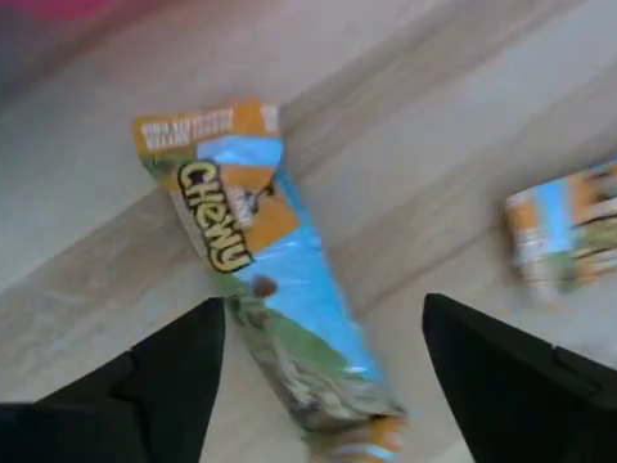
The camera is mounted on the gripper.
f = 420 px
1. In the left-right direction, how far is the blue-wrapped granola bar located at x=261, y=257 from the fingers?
Left by 0.6 inches
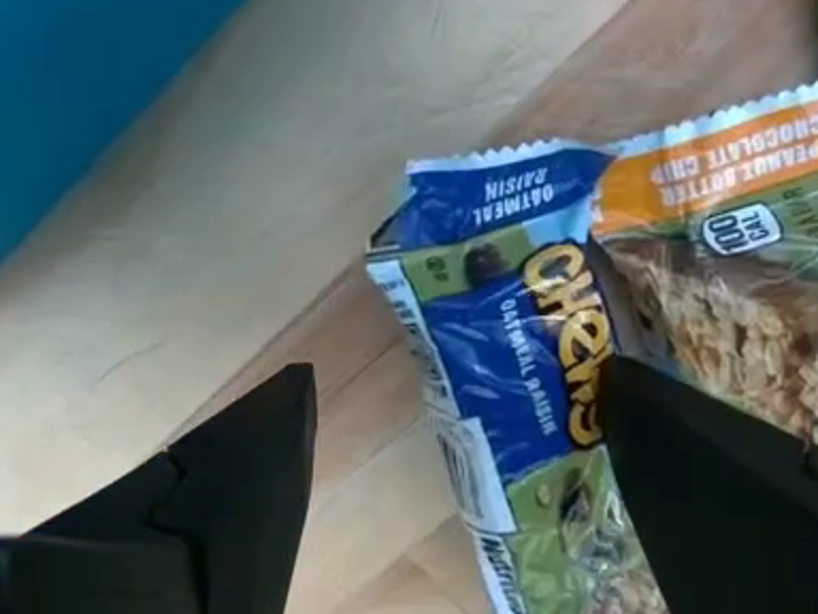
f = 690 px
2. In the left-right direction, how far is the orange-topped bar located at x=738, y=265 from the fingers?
Right by 1.6 inches
